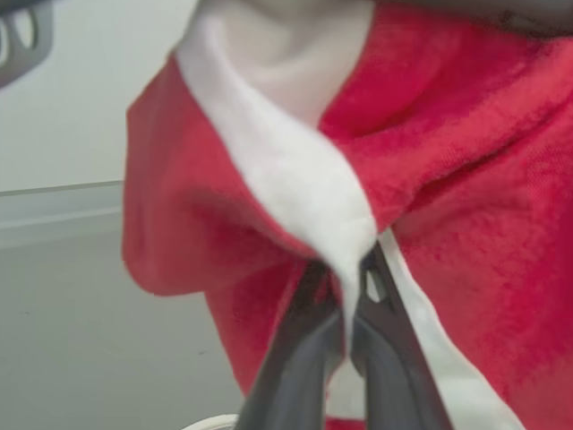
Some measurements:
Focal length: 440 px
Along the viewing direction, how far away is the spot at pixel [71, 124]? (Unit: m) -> 0.596 m
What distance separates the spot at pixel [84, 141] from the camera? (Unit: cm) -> 61.4 cm
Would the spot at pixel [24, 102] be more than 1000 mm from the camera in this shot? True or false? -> false
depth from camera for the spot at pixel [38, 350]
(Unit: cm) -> 55.2 cm
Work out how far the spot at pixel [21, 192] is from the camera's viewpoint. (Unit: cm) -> 62.4 cm
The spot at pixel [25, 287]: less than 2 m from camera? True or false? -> true
